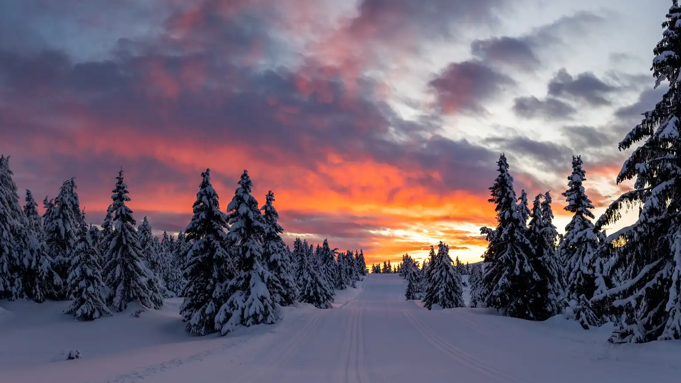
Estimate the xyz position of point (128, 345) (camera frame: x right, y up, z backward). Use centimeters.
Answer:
(-1482, -1080, -2741)

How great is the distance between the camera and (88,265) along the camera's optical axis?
32637mm

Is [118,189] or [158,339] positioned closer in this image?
[158,339]

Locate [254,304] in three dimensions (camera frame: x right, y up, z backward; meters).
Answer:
(-5.76, -7.60, -26.01)

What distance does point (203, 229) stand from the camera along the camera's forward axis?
95.2 feet

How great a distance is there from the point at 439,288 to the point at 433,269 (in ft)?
18.1

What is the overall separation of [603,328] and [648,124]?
1275 cm

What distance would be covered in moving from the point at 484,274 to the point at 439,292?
23125mm

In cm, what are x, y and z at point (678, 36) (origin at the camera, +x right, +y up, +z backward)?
(1187, 543, -1334)

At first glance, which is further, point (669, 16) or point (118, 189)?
point (118, 189)

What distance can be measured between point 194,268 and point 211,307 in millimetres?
3141

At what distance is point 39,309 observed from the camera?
1379 inches

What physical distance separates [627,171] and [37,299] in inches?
1824

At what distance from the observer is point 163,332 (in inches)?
1192

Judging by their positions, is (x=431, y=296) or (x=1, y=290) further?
(x=431, y=296)

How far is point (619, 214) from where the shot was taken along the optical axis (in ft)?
45.7

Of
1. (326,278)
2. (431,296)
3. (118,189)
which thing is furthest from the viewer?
(326,278)

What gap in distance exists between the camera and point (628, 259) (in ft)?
45.7

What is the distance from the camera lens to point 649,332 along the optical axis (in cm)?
1272

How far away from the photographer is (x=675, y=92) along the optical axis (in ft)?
43.5

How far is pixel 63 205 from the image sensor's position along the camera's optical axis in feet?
127

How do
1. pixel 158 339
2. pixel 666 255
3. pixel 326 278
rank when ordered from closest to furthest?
pixel 666 255
pixel 158 339
pixel 326 278

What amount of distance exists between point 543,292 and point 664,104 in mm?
19941
